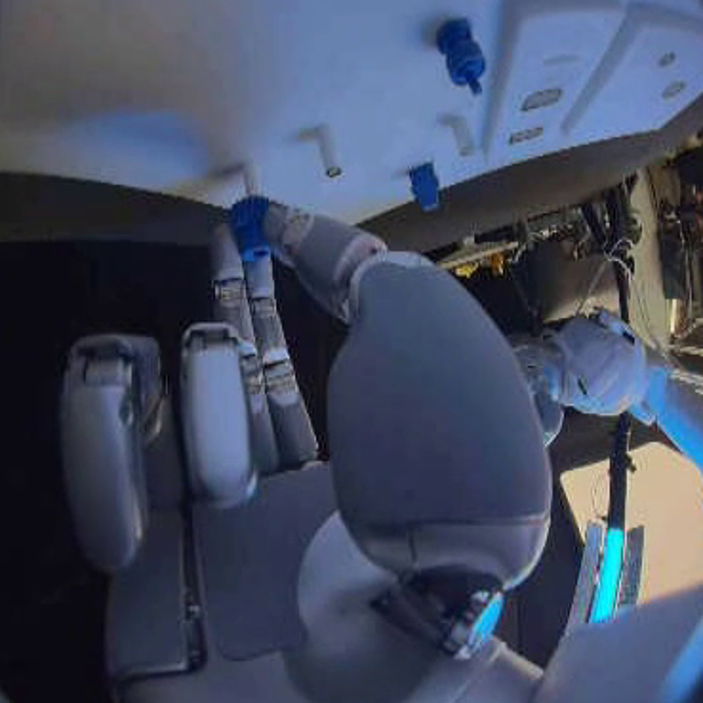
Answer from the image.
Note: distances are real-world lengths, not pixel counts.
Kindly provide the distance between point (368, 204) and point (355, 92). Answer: 135 mm
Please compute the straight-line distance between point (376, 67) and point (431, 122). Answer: 56 mm
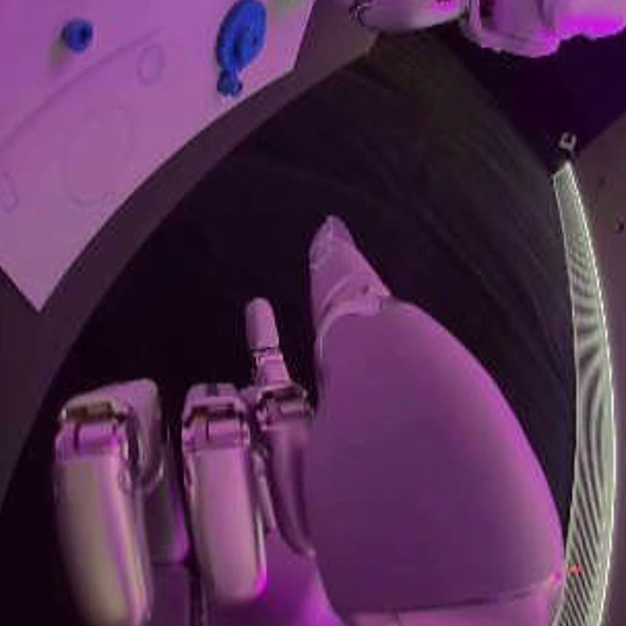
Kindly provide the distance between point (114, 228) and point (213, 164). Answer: 168 mm
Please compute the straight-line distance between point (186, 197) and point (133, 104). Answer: 171 mm
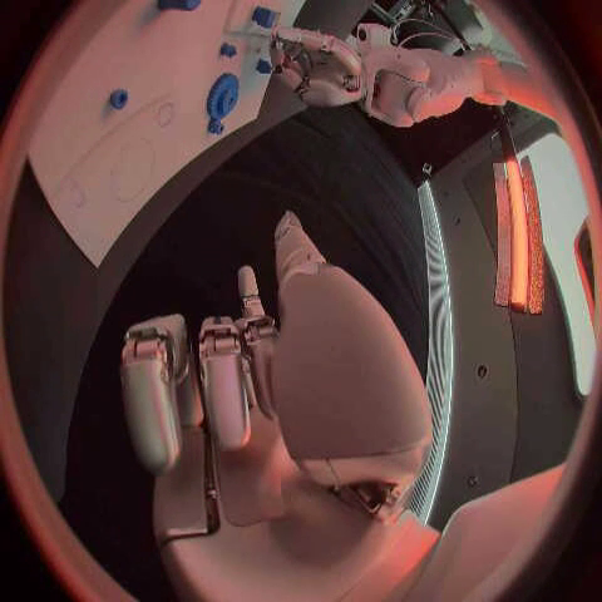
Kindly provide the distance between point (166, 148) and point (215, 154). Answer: 166 mm
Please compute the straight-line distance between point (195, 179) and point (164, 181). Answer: 108 mm
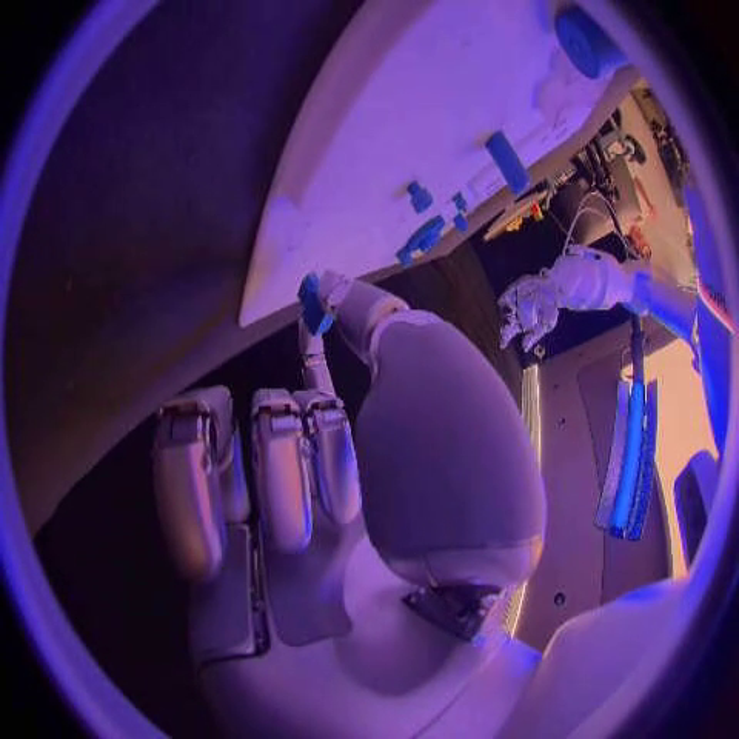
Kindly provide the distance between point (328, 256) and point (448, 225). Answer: 275 mm
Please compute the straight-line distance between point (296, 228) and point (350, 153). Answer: 45 mm
